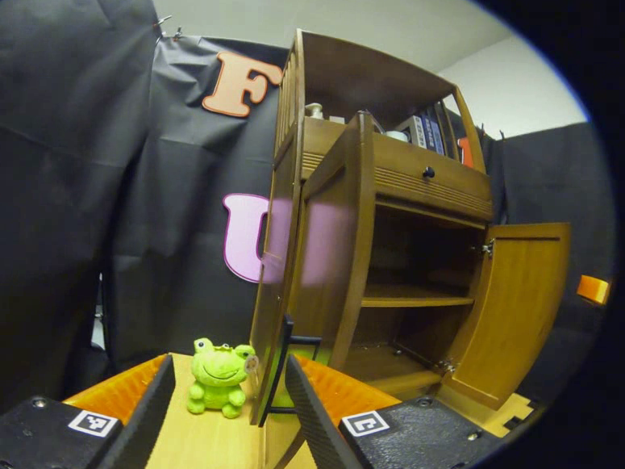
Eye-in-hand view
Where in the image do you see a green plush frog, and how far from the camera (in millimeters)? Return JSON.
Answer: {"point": [218, 366], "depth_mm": 428}
